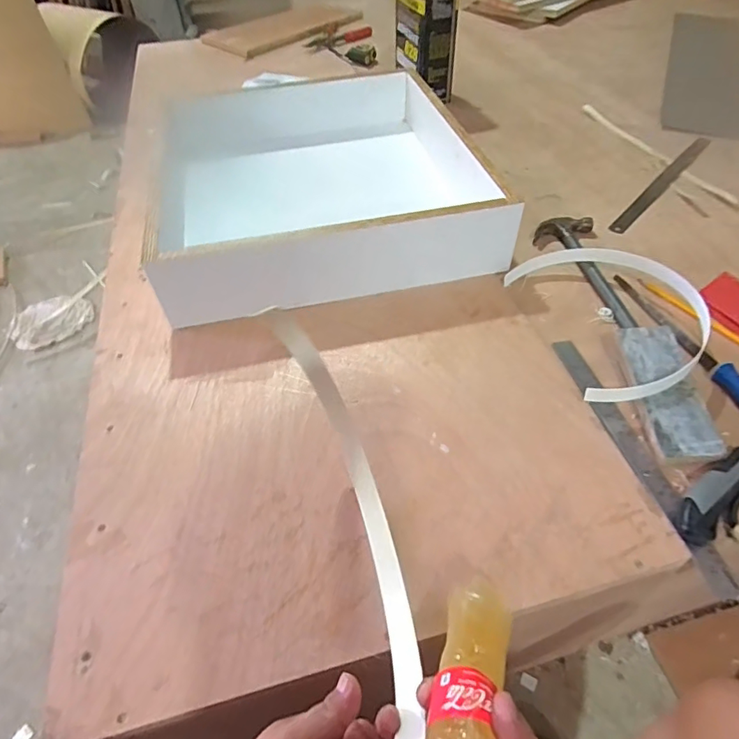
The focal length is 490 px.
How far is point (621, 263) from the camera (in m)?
0.630
